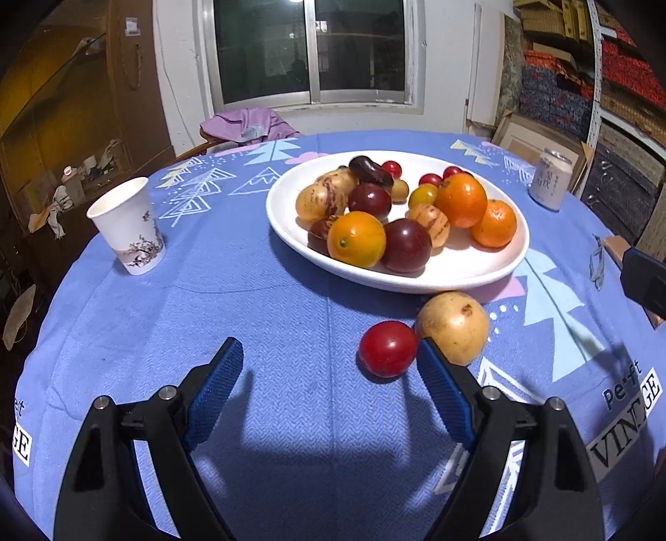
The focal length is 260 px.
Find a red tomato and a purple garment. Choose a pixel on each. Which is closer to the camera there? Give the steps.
Red tomato: pixel (387, 350), depth ≈ 12.5 cm
Purple garment: pixel (246, 126), depth ≈ 88.4 cm
Compare the depths: 12.5 < 88.4
Answer: red tomato
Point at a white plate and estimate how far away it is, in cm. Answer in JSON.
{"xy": [463, 265], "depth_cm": 19.1}
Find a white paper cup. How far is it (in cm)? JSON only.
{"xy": [121, 214], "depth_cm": 16.6}
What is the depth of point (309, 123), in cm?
116.7
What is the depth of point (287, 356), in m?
0.151
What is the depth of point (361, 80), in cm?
111.3
